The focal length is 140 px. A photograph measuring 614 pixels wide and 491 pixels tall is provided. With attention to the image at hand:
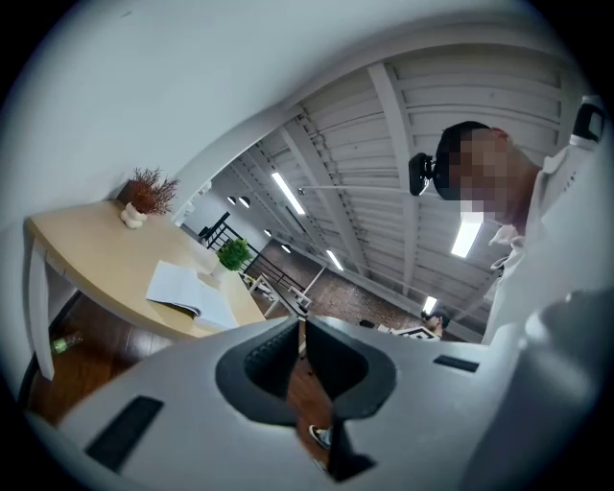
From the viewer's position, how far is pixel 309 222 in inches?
187.76

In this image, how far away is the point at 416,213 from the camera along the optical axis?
1.873 m

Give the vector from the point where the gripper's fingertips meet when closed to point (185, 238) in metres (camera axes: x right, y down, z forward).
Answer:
(-0.890, -0.104, 0.770)

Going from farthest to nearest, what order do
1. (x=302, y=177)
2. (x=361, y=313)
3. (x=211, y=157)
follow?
(x=361, y=313)
(x=302, y=177)
(x=211, y=157)

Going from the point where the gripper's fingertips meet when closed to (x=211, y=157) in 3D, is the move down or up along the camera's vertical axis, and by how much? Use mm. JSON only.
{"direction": "up", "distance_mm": 1007}

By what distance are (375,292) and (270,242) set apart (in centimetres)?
410.2

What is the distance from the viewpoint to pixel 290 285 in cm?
492.2

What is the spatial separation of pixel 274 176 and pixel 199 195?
1518mm

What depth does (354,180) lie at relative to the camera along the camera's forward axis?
2.389 m

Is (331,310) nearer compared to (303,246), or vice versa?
(331,310)

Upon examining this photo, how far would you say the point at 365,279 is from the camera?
14.831 feet

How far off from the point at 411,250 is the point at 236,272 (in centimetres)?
285.6

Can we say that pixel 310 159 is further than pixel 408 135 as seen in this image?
Yes

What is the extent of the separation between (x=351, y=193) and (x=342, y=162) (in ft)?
2.191

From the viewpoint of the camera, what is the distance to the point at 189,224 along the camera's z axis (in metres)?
4.372

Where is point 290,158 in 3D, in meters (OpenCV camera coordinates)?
(-0.366, -1.974, 3.000)

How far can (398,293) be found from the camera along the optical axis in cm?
388.3

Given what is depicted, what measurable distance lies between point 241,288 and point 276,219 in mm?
4399

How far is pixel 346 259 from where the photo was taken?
15.372ft

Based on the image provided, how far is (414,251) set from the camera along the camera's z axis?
2460mm

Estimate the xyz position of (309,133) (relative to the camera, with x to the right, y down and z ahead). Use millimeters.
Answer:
(53, -1898, 2105)

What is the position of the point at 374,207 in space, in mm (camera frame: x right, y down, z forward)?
(1313, -725, 2588)

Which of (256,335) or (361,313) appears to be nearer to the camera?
(256,335)

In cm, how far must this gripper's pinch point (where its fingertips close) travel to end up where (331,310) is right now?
476.3

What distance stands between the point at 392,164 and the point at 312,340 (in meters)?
2.320

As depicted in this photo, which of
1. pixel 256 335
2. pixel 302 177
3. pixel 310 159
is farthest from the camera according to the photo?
pixel 302 177

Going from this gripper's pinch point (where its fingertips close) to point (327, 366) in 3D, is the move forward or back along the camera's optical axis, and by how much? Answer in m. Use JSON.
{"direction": "back", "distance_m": 0.032}
